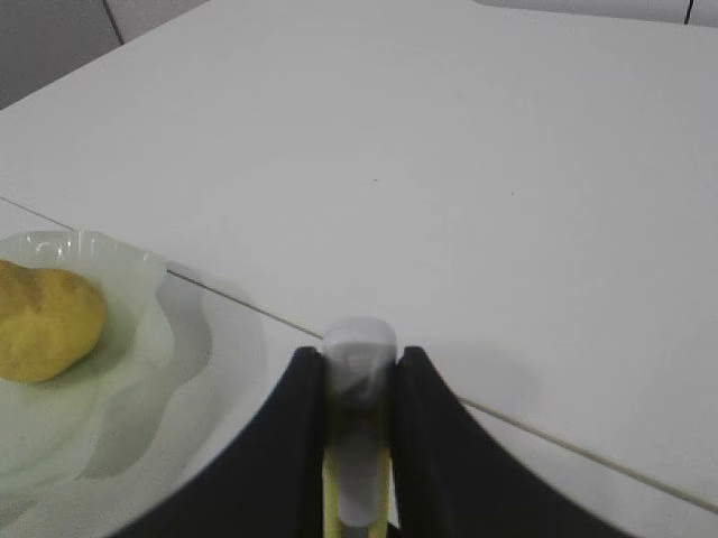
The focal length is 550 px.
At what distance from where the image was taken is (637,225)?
0.40 metres

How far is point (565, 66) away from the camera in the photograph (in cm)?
58.6

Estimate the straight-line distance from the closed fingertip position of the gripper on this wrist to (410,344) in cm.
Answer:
22.8

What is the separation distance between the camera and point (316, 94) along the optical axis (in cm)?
61.1

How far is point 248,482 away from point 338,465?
0.05m

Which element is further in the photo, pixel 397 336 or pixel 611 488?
pixel 397 336

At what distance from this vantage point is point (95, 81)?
0.72 meters

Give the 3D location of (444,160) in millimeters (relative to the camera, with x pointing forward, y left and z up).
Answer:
(488, -74, 77)

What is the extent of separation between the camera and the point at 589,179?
442 mm

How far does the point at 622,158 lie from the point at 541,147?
0.07m

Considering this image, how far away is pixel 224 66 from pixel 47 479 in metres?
0.53

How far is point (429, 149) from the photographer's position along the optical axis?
1.654ft

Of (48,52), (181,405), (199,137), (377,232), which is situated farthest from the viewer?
(48,52)

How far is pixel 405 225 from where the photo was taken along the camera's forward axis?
16.91 inches

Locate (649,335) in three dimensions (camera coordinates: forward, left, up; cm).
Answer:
(32.7, -16.9, -5.2)

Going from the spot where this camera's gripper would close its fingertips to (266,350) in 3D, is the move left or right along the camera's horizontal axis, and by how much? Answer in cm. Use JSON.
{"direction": "left", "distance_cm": 6.0}

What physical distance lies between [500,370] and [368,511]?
0.22m

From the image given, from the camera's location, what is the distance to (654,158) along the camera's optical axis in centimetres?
45.1

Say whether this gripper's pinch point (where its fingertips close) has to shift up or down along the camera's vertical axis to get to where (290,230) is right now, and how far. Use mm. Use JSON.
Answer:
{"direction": "up", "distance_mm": 40}

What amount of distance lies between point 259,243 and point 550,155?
0.26 metres

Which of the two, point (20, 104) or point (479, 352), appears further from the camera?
point (20, 104)

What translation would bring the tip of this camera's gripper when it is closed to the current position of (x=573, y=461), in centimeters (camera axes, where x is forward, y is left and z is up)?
(15.6, -10.7, -8.1)

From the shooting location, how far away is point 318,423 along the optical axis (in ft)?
0.32

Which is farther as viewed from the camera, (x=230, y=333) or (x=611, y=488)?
(x=230, y=333)

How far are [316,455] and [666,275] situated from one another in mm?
335

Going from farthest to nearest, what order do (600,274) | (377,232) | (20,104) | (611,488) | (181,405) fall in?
(20,104) → (377,232) → (600,274) → (181,405) → (611,488)

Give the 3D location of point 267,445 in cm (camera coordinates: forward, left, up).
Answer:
(8.0, 1.3, -2.9)
